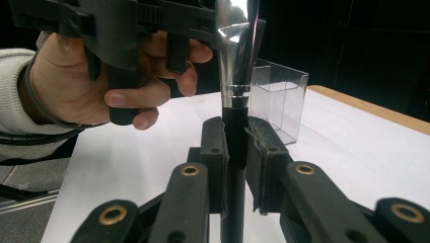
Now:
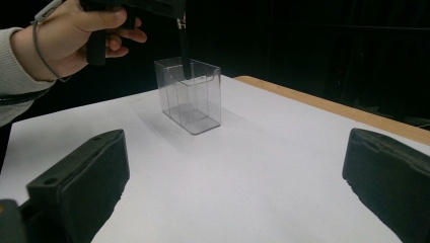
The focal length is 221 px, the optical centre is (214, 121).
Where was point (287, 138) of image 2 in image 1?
[390, 171]
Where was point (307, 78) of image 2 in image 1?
[385, 94]
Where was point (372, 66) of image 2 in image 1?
out of view
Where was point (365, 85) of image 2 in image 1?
out of view
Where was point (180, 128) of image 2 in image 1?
hidden
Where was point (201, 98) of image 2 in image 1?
[280, 108]
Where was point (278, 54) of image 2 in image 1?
[351, 64]
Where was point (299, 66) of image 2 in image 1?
[376, 79]
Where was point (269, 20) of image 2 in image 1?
[345, 26]
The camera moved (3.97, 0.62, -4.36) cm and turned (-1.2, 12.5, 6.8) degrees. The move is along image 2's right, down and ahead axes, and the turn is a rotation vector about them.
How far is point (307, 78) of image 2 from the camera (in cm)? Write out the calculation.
Match in image 1: (385, 94)
Lens distortion: small
Corrected for the turn = (385, 94) rotated by (1.2, -12.5, -6.8) degrees = (315, 78)
Disparity in x = 315 − 307 = 8 px, too small to triangulate
Depth by eye ≈ 154.4 cm
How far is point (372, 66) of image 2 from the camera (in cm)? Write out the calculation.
Match in image 1: out of view, so can't triangulate
Depth by eye ≈ 178.7 cm
